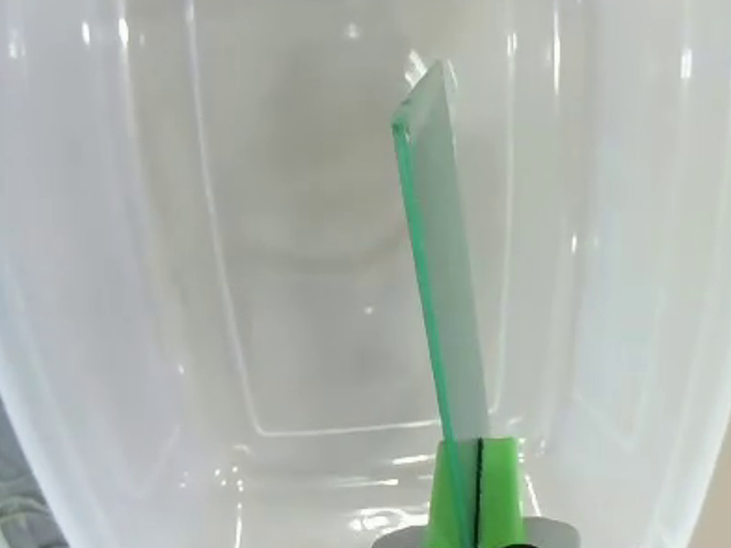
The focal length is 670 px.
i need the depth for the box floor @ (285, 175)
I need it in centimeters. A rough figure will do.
26
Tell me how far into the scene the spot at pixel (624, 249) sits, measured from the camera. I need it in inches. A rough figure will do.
10
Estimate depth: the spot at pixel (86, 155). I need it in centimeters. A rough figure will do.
24
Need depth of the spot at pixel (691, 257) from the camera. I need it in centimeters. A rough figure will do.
19
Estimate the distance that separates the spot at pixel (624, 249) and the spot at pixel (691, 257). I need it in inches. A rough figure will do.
2
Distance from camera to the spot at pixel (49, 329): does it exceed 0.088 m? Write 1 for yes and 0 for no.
1
